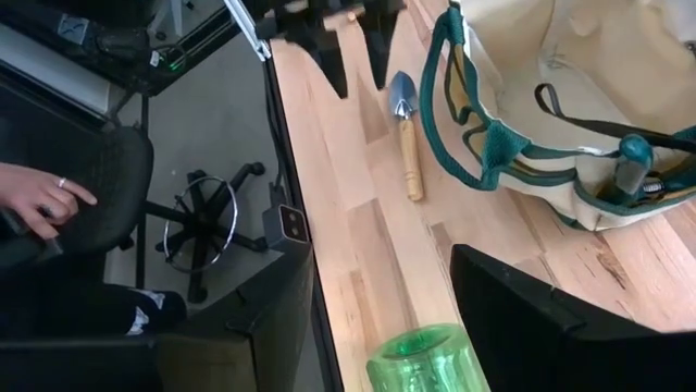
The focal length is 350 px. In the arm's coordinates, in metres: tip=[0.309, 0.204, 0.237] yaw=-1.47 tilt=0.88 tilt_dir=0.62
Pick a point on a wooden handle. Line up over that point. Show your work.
Wooden handle: at (409, 147)
Where the gripper would land: (512, 305)
Offset right in the image ≈ -0.081 m
Offset up in the image ≈ 0.173 m
Image right, in the arm's axes = (cos(yaw), sin(yaw)) = (cos(-1.47), sin(-1.47)) = (0.101, -0.995)
Image up, in the arm's axes = (-sin(yaw), cos(yaw)) = (0.995, 0.101)
Move = offset right × image right + offset up × image up = -0.081 × (0.101, -0.995) + 0.173 × (0.995, 0.101) = (0.164, 0.098) m
Goal = tip + move = (0.309, 0.204) + (0.164, 0.098) = (0.473, 0.302) m
Distance to move = √(0.164² + 0.098²) = 0.191 m
Lined up already (within 0.02 m)? 0.191 ≥ 0.02, so no
